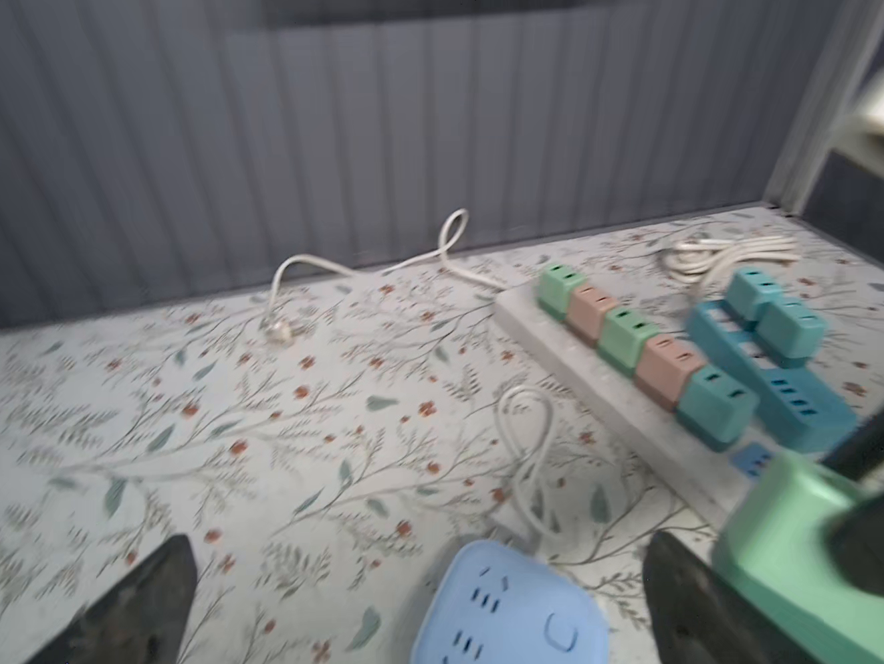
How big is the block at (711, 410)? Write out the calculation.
Actual span ≈ 4.8 cm
Edge pixels: (695, 434), (733, 379)
Span in pixels = √((733 − 695)² + (434 − 379)²) = 67 px
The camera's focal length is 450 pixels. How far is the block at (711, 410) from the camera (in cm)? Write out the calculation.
Depth = focal length × actual span / span in pixels = 450 × 4.8 / 67 = 32.2 cm
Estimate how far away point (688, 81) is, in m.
0.616
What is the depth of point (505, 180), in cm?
63.7
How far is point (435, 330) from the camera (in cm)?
51.4
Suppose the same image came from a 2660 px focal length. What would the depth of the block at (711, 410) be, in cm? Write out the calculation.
Depth = focal length × actual span / span in pixels = 2660 × 4.8 / 67 = 190.6 cm
